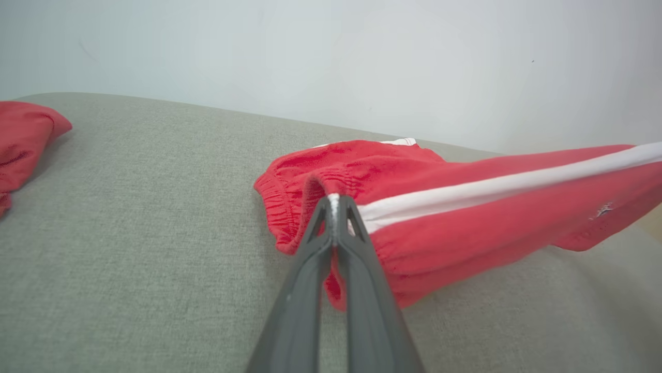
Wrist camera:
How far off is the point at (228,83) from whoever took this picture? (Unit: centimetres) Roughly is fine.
54 centimetres

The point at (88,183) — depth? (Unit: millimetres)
207 millimetres

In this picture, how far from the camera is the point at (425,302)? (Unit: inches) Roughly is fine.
8 inches

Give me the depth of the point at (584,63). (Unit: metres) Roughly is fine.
0.65 metres

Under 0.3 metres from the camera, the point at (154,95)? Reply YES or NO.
NO

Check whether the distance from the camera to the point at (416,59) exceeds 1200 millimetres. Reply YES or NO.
NO

